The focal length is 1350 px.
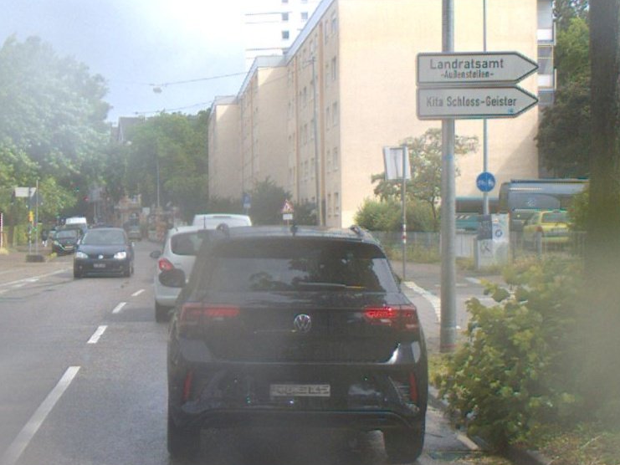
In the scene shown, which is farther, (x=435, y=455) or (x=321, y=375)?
(x=435, y=455)

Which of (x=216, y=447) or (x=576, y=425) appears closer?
(x=216, y=447)

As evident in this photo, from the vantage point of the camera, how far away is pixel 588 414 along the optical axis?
9.50 metres

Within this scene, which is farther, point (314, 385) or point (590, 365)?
point (590, 365)

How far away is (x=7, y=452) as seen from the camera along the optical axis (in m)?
9.06

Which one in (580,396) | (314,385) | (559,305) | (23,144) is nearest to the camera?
(314,385)

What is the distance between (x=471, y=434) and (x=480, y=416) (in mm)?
1296

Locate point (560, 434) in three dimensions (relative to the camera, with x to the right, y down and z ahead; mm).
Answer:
(1687, 1304, 9327)

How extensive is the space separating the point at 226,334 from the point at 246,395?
0.39 m

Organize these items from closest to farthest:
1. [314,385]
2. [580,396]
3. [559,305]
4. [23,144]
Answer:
1. [314,385]
2. [580,396]
3. [559,305]
4. [23,144]

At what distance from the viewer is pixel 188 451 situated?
28.5 ft

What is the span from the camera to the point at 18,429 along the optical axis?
1036cm

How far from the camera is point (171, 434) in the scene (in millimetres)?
8783

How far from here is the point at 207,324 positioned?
8743 mm

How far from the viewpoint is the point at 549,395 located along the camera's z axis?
31.0ft

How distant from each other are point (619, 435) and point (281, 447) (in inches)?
88.2

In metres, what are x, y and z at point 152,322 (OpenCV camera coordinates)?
(-1.03, 0.56, 8.77)

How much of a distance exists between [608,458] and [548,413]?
3.32 ft

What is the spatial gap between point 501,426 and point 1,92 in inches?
2211

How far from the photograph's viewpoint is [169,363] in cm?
869

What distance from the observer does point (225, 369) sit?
8715 millimetres

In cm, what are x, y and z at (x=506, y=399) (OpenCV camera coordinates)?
(139, 113, 975)

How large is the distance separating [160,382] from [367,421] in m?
1.35
